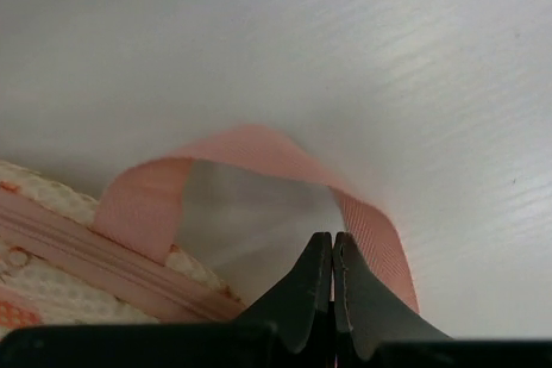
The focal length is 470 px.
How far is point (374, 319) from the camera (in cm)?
8.0
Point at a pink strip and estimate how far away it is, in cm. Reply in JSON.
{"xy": [138, 214], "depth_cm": 13.6}
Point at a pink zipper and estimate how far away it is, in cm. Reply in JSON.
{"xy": [167, 295], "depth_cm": 13.0}
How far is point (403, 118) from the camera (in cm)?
15.6
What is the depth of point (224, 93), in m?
0.152
